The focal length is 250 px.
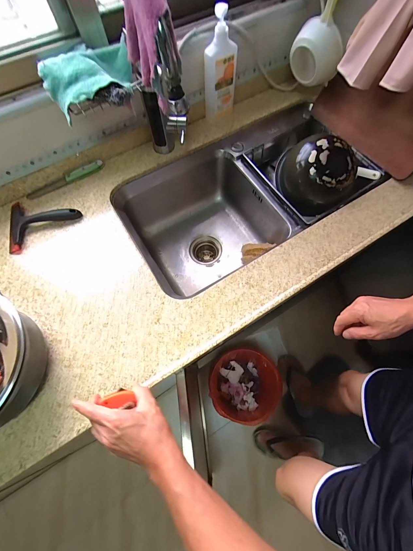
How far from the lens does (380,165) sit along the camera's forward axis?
665 mm

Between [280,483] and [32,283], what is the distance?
2.477 ft

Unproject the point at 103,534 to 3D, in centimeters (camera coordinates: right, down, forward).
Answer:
(-45.2, 114.6, 110.3)

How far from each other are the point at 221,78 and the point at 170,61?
0.34 m

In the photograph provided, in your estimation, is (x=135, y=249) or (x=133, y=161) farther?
(x=133, y=161)

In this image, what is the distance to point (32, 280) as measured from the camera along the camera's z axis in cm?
57.9

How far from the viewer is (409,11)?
0.49m

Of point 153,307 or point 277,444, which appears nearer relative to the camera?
point 153,307

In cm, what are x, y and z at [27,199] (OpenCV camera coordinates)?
(-47.0, -19.8, 67.3)

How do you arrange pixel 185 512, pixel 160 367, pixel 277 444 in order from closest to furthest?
pixel 185 512, pixel 160 367, pixel 277 444

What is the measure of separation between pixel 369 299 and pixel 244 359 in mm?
773

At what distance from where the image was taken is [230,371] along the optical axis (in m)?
1.10

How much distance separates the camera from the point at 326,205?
66.1 centimetres

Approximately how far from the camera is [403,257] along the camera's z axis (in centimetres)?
127.9

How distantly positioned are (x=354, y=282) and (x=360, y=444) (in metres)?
0.81

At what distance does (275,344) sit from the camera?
1202mm

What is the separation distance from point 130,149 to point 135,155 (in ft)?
0.08

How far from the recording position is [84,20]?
0.51 m

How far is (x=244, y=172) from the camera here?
736 millimetres

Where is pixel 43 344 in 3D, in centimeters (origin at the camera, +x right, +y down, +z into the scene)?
(-33.0, 14.1, 51.4)

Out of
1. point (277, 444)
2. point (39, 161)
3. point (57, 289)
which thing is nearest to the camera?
point (57, 289)

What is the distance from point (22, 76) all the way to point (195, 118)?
48.1 centimetres

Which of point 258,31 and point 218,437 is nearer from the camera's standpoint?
point 258,31
